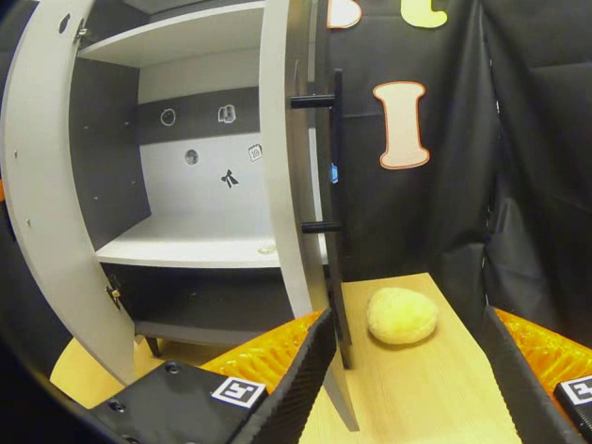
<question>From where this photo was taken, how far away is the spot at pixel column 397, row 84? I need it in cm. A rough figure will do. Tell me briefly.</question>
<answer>Maybe 74 centimetres.</answer>
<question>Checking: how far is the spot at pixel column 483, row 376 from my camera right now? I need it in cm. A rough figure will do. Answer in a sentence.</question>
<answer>That's 46 centimetres.</answer>
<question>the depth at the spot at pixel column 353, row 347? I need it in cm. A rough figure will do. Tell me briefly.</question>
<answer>Estimated at 65 centimetres.</answer>
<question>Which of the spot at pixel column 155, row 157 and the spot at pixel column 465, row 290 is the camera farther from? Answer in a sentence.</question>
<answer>The spot at pixel column 465, row 290 lies farther out.</answer>
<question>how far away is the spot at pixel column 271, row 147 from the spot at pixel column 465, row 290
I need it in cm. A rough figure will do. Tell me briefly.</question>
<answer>Straight line: 101 centimetres.</answer>
